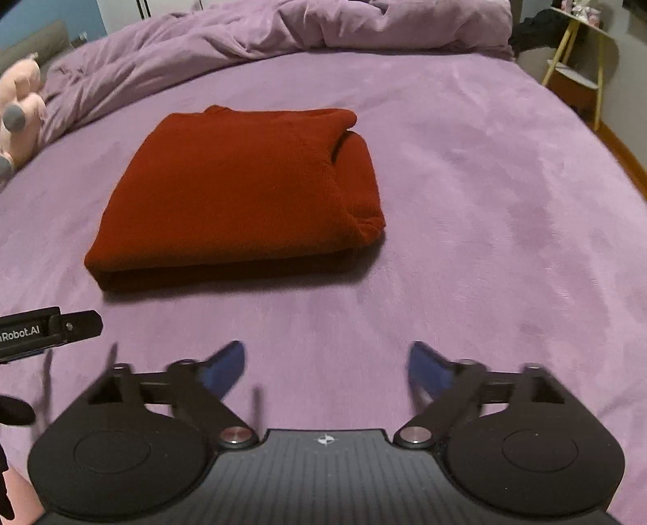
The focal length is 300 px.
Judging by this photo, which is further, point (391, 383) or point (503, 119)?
point (503, 119)

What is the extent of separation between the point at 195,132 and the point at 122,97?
550mm

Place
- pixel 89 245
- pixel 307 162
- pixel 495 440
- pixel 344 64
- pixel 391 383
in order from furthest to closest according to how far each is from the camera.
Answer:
pixel 344 64, pixel 89 245, pixel 307 162, pixel 391 383, pixel 495 440

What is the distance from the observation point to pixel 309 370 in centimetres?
16.9

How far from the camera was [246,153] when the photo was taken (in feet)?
0.72

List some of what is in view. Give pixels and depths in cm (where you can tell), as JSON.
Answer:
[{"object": "folded rust-red sweater", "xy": [241, 189], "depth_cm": 20.4}, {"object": "crumpled purple duvet", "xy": [281, 27], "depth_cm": 50.9}, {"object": "purple bed cover", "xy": [486, 181], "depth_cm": 24.8}, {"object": "yellow-legged side table", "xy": [575, 75]}, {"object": "pink plush toy", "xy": [17, 112]}]

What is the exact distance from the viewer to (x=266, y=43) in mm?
532

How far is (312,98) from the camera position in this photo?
38.7cm

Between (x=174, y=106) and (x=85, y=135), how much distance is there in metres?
0.30

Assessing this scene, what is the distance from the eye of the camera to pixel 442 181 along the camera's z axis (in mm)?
255

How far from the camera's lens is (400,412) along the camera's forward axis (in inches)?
5.81

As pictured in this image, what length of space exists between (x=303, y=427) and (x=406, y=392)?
60mm

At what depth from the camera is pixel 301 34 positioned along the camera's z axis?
0.52m

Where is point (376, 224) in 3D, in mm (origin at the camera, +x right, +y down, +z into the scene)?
(35, -25, 198)

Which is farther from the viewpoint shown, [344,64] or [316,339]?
[344,64]

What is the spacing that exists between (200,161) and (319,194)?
4.21 inches

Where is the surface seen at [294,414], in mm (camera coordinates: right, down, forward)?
(-17, 85, 154)

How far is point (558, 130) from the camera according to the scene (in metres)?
0.30
